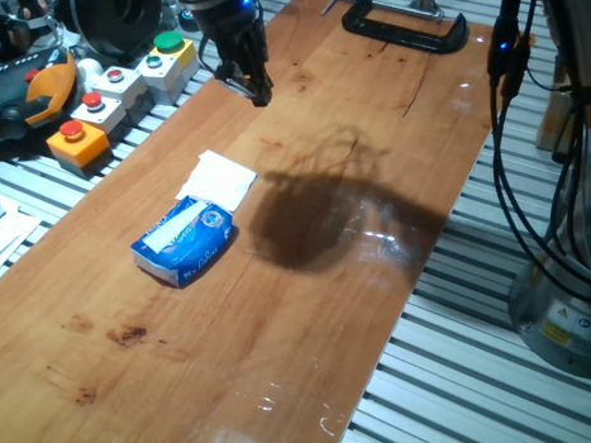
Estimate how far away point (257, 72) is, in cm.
82.4
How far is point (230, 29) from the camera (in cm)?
72.7
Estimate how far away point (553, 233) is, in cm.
71.3
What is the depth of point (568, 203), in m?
0.70
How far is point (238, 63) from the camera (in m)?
0.77
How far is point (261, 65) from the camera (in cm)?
81.8
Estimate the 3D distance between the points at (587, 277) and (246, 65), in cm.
50.7
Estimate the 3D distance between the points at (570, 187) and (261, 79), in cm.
44.1
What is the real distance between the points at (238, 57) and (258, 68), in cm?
5.7
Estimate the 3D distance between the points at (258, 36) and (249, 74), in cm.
6.6
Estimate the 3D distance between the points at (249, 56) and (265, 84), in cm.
6.3
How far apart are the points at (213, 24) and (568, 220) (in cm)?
49.4
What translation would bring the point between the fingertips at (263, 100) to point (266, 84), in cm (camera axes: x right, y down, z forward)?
0.6, -2.0, -1.6
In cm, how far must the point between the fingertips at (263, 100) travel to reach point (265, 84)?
2.7
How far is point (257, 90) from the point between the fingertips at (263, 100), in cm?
3.3
